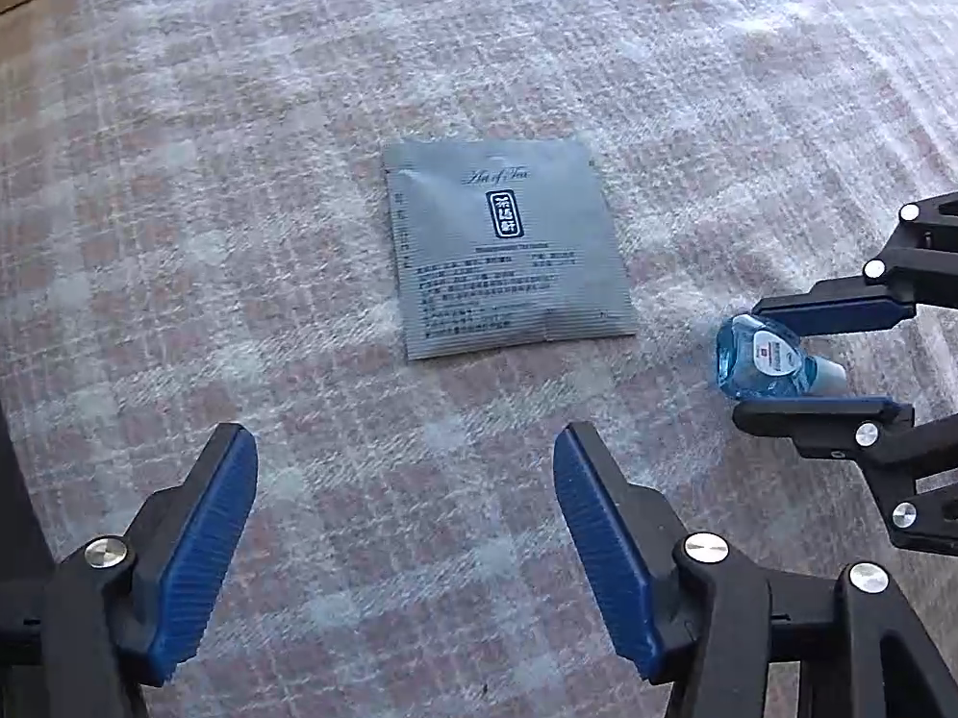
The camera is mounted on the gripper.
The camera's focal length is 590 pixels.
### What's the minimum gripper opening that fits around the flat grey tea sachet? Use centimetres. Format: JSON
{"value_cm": 7.4}

